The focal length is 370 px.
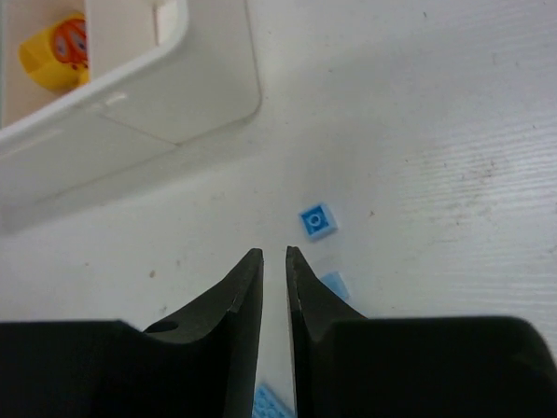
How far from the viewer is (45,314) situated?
30.9cm

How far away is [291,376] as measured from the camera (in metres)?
0.211

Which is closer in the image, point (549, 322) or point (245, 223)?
point (549, 322)

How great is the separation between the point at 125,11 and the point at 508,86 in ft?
0.813

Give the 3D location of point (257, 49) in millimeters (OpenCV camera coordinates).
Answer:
(-15, -109, 251)

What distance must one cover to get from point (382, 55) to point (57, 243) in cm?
29.3

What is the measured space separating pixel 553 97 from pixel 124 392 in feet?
0.701

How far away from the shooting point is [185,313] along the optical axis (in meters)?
0.085

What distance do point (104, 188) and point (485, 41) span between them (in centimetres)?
28.0

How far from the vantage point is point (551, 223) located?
0.546ft

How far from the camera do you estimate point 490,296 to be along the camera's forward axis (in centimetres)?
17.3

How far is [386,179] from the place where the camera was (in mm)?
202

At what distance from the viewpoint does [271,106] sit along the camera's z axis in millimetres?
240

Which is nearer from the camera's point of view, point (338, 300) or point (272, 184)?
point (338, 300)

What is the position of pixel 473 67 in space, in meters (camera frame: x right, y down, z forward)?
(0.103, -0.074, 0.190)

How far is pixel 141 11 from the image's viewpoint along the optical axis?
0.273 metres

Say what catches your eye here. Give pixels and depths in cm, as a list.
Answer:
- yellow brick (56, 52): 26.3 cm

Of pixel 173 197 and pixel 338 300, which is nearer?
pixel 338 300
